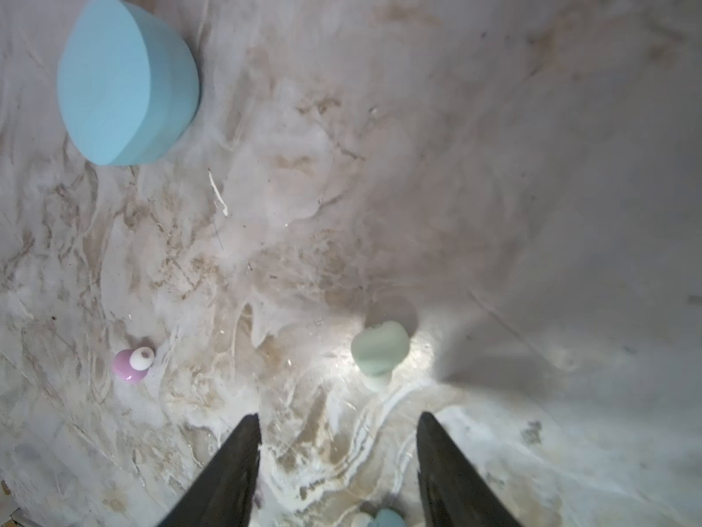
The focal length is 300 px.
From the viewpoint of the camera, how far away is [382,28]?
0.282 feet

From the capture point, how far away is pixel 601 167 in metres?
0.077

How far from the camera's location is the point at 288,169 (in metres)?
0.109

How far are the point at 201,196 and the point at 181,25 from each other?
6.1 cm

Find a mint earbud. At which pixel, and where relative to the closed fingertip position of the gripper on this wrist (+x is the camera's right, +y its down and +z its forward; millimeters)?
(379, 349), offset (15, -21, 9)

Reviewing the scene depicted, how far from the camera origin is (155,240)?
0.148m

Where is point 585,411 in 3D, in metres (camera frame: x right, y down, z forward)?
(0.072, 0.042, 0.094)

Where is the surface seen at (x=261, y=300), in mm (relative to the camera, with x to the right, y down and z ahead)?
(-41, 16, 132)

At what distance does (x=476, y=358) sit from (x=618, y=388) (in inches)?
1.48

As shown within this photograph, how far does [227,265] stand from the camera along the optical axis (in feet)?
0.440

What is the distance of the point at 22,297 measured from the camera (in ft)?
0.755

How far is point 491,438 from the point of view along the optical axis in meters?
0.108

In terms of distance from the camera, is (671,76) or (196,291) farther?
(196,291)

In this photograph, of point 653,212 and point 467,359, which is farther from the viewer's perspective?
point 467,359

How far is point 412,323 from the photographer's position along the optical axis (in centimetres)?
10.7

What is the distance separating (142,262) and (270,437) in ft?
0.370

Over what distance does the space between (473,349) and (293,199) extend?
0.267 feet

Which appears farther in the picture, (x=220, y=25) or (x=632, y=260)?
(x=220, y=25)
